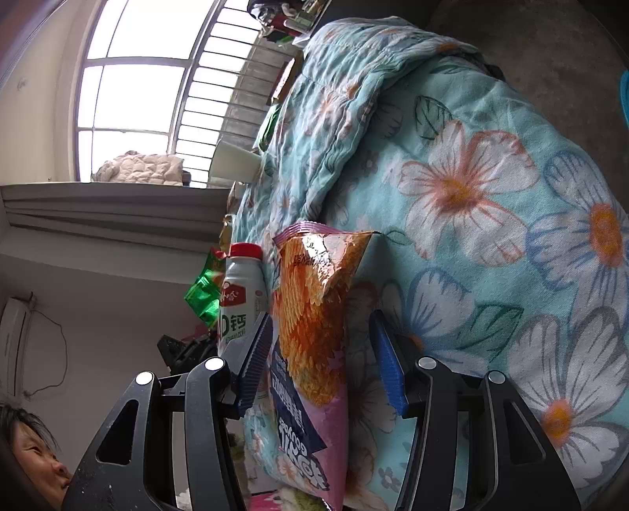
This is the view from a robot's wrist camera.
depth at the quilt at (x=471, y=196): 7.8 cm
camera range to the surface at (x=425, y=274): 9.5 cm
pixel of the red cap: (x=246, y=250)
